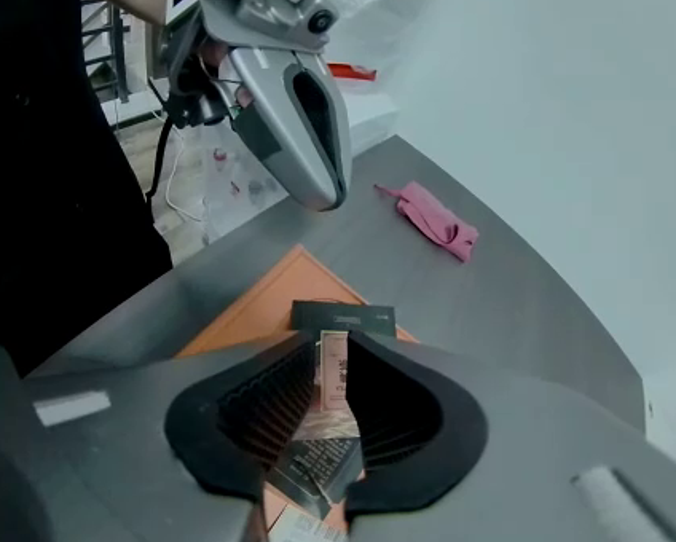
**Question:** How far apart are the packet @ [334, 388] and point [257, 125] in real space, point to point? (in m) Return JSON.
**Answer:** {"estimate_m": 0.167}

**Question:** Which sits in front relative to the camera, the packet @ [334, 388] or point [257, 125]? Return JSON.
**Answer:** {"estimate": "point [257, 125]"}

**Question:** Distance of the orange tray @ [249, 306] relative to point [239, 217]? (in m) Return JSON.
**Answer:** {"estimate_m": 0.407}

